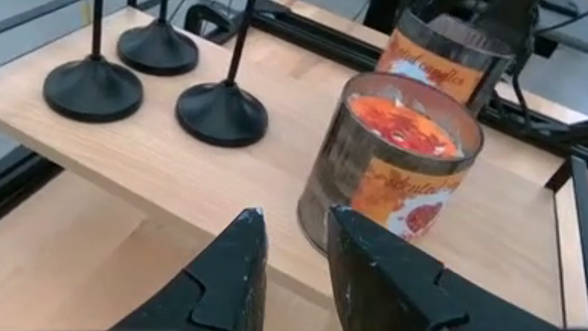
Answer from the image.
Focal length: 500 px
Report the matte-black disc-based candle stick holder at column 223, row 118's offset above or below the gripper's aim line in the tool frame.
Shift 4.9 centimeters down.
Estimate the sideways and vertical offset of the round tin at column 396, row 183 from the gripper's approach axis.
Move 5.9 centimeters right and 4.2 centimeters down.
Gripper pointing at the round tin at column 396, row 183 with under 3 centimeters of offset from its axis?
No
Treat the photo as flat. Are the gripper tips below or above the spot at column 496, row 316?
In the photo, the gripper tips are above the spot at column 496, row 316.
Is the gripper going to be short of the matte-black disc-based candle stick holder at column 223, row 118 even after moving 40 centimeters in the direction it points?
No
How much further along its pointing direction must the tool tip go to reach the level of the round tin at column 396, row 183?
11.0 centimeters more.
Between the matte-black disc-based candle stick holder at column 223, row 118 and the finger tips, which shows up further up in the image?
In the image, the matte-black disc-based candle stick holder at column 223, row 118 appears further up.
